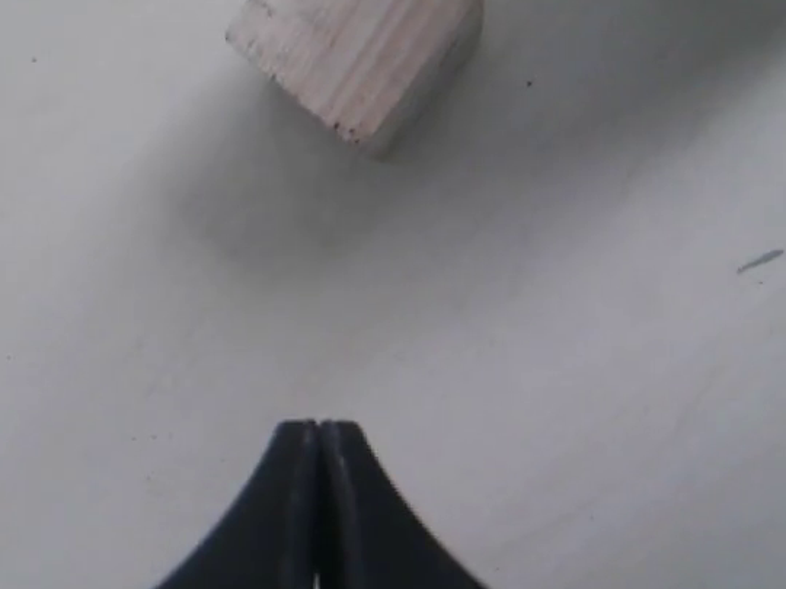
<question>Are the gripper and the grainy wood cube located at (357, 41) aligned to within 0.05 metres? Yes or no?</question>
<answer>No</answer>
